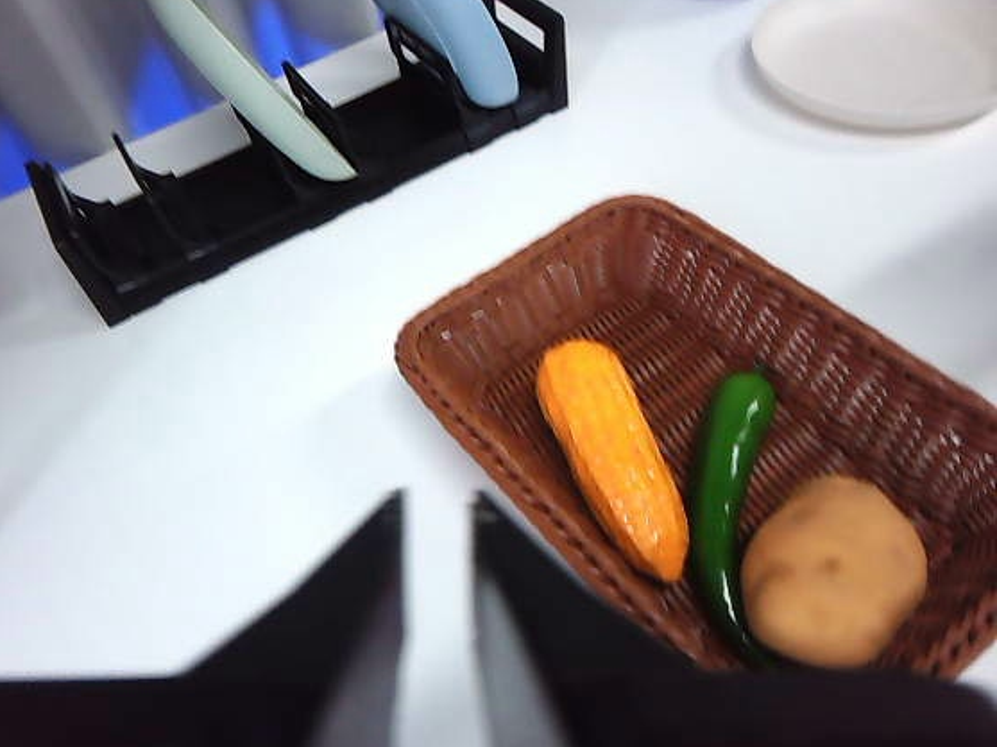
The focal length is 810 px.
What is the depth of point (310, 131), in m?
0.552
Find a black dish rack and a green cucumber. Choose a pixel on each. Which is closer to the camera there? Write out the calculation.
Black dish rack: at (262, 190), depth ≈ 64.7 cm
Green cucumber: at (725, 489), depth ≈ 38.3 cm
Depths: 38.3 < 64.7
Answer: green cucumber
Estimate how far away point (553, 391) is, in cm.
41.1
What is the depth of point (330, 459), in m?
0.493
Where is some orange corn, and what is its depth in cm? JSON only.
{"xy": [618, 457], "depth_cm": 37.7}
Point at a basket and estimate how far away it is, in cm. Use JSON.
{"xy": [639, 262], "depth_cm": 50.1}
